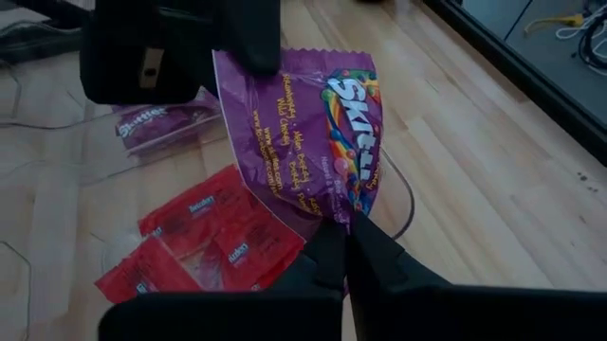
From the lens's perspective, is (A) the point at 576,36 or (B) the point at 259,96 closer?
(B) the point at 259,96

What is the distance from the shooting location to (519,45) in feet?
5.863

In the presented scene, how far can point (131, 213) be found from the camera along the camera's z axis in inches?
12.30

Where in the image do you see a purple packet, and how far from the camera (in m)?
[308, 137], 0.099 m

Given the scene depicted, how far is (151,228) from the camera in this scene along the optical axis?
0.294 meters

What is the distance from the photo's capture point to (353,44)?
444 mm

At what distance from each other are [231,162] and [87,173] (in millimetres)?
164

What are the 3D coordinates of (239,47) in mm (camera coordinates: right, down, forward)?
(-20, -39, 96)

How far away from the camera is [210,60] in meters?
0.114

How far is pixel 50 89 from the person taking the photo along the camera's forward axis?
43.2 cm

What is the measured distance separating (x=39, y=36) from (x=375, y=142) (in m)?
0.620

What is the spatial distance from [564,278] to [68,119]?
559 mm

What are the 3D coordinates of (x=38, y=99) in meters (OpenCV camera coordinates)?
(-0.365, -0.100, 0.421)

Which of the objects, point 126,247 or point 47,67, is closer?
point 126,247

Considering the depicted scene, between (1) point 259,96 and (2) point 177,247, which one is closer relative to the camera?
(1) point 259,96

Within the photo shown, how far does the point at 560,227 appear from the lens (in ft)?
0.909

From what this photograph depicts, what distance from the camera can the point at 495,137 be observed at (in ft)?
1.106

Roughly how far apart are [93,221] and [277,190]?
11.71 inches
